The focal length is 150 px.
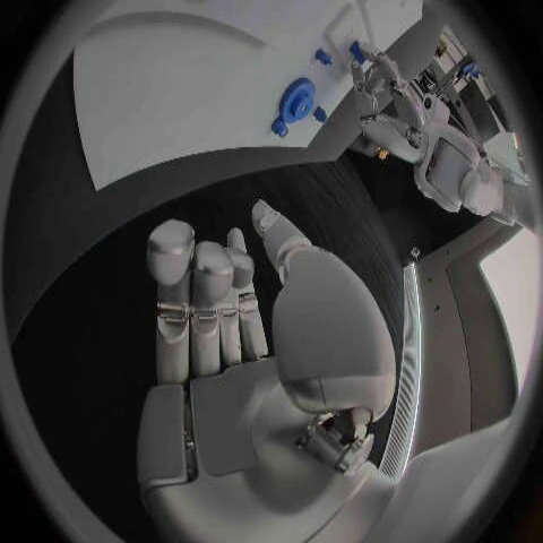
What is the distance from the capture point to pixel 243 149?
8.34 inches

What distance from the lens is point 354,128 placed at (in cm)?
39.7

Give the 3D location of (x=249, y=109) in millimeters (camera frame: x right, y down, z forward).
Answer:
(-21, -154, 142)

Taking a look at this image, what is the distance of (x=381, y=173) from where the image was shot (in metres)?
1.796

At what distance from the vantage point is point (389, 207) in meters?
1.899

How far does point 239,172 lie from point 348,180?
6.495 ft

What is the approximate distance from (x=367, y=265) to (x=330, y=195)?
69.8 cm

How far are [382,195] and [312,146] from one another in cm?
244.4

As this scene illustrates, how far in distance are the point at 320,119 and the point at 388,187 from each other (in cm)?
252.6

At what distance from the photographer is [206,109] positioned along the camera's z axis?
110 mm

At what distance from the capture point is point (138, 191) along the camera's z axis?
130mm

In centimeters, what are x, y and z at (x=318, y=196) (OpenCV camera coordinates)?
(47.1, -54.6, 128.7)

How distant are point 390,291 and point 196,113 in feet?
7.353

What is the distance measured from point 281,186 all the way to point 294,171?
25.9 centimetres

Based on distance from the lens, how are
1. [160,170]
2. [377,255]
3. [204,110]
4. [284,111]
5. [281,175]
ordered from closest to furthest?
[204,110] < [160,170] < [284,111] < [281,175] < [377,255]

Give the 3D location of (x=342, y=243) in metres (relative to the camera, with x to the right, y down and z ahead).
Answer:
(0.683, -0.196, 1.280)

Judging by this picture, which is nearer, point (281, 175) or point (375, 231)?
point (281, 175)

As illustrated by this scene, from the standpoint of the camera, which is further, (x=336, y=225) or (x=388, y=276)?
(x=388, y=276)

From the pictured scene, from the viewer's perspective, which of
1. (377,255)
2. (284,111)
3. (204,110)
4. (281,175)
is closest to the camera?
(204,110)

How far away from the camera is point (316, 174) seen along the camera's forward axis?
4.485 ft

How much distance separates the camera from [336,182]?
1513 mm

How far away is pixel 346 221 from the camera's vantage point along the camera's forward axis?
1406 millimetres

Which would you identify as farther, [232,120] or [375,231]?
[375,231]
